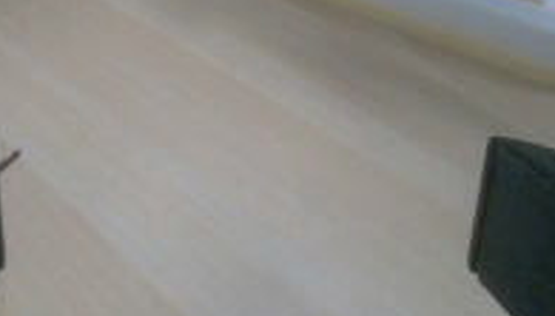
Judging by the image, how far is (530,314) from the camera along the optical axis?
9.4 centimetres

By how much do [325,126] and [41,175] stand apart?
0.106 metres

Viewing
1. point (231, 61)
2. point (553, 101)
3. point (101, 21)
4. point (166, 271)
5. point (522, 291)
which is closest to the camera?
point (522, 291)

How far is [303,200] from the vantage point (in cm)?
20.8

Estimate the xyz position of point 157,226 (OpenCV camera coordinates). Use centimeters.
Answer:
(-4.0, 2.3, 20.5)

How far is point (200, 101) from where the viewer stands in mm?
238

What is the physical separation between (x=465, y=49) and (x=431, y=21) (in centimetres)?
1.6

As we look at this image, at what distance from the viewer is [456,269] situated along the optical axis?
191 mm

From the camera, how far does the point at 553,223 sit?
88 mm

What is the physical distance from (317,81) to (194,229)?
0.077m

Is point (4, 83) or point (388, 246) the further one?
point (4, 83)

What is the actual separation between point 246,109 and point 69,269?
3.41 inches

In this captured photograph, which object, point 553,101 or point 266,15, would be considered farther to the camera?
point 266,15

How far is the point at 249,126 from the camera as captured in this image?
0.228 meters

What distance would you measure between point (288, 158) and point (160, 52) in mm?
78

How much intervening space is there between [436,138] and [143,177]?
0.102m

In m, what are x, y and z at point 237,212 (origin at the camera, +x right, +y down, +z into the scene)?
(-0.014, 0.018, 0.207)

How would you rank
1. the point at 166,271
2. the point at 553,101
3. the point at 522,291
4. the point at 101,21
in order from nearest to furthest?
the point at 522,291, the point at 166,271, the point at 553,101, the point at 101,21

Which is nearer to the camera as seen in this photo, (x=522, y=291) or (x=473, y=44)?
(x=522, y=291)

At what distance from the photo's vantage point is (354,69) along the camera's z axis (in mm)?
242

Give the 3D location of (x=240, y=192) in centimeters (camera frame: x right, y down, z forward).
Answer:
(-1.3, 1.1, 21.1)

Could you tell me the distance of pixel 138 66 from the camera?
250 millimetres

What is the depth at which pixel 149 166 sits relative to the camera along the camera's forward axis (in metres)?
0.220
